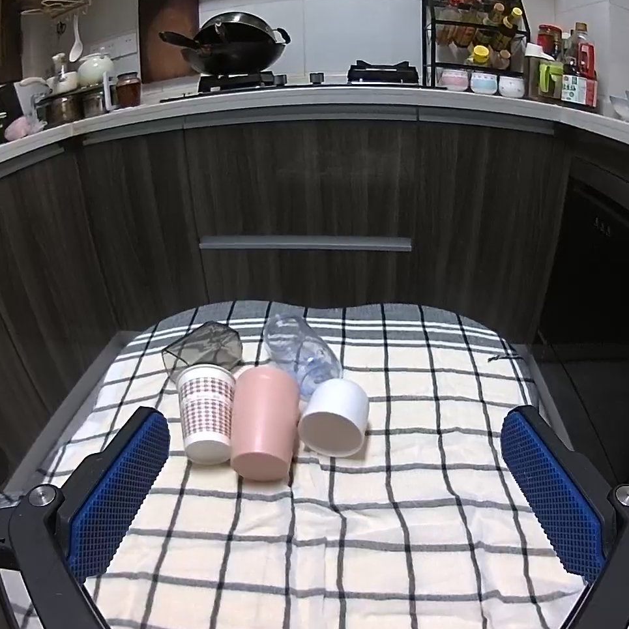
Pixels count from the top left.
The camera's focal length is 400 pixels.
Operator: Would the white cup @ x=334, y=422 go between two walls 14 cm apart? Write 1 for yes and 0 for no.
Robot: 1
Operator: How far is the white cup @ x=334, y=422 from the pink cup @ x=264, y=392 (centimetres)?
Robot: 7.8 cm
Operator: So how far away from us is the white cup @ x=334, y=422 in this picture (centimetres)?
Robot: 38.1 cm
